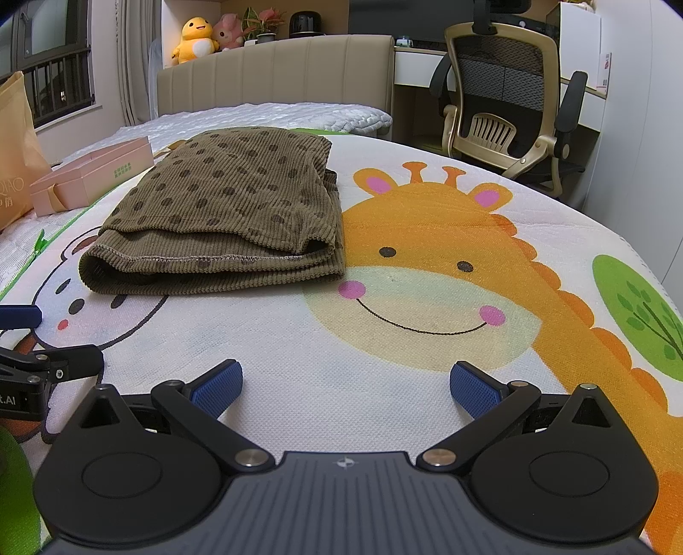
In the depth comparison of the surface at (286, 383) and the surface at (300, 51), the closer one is the surface at (286, 383).
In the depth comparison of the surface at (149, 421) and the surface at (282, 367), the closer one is the surface at (149, 421).
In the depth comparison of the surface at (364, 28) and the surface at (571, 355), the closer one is the surface at (571, 355).
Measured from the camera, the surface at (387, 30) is 120.5 cm away.
